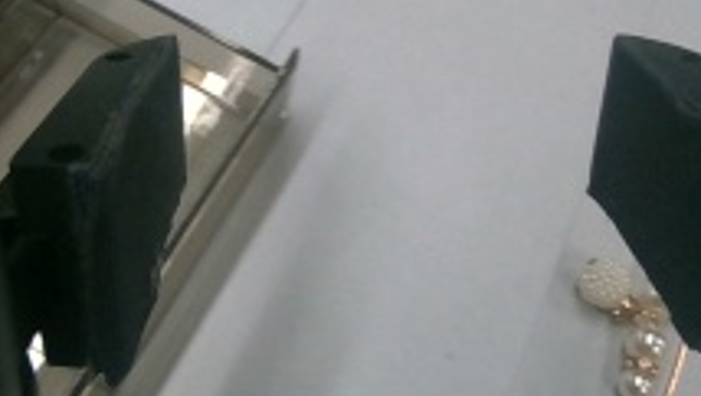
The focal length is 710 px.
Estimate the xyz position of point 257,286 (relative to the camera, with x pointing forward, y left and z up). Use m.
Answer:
(0.166, 0.022, -0.020)

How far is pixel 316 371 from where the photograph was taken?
160 millimetres

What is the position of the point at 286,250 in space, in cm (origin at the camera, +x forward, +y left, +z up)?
(17.0, 1.5, -1.2)

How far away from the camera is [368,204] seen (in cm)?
17.7

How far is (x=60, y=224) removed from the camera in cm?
7.1

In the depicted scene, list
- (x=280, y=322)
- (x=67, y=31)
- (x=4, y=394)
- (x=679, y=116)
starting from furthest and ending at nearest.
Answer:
(x=67, y=31), (x=280, y=322), (x=679, y=116), (x=4, y=394)

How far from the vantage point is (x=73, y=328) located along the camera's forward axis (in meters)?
0.074

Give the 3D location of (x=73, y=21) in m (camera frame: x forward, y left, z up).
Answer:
(0.185, 0.073, 0.047)

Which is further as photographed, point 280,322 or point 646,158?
point 280,322

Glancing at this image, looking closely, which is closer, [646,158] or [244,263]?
[646,158]

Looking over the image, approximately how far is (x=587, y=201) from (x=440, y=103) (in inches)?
1.83

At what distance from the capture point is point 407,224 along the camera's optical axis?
0.580ft

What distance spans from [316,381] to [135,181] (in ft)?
0.297

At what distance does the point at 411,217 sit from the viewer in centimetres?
17.7

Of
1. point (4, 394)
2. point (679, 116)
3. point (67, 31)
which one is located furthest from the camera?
point (67, 31)

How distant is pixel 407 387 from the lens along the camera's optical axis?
0.161 metres

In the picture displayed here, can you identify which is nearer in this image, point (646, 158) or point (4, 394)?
point (4, 394)

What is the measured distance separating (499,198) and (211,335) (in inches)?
3.10

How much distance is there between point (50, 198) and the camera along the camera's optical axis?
0.070 meters

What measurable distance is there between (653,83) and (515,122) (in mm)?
105

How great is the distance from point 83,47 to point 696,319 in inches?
6.23

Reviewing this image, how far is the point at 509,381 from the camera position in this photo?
0.540 feet
